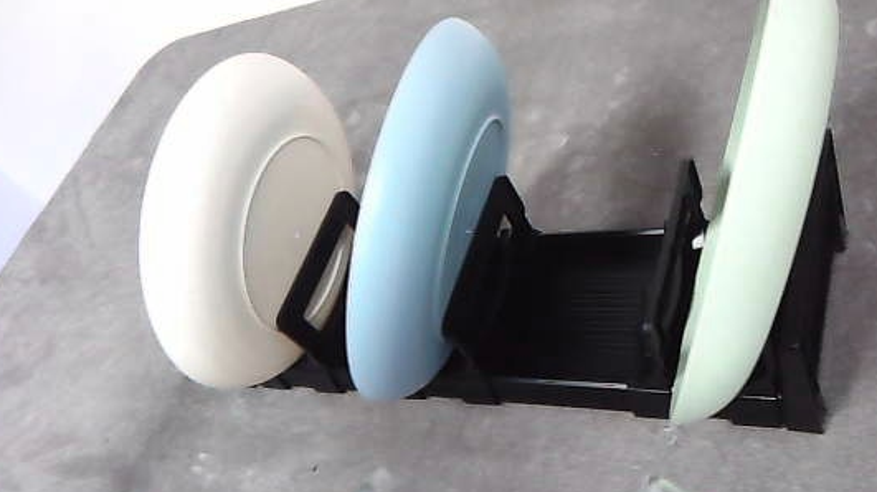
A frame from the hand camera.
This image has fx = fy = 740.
* **longest extent of the plate at [250, 165]:** 7.1 in
* **camera-to-plate at [250, 165] distance:** 15.4 in
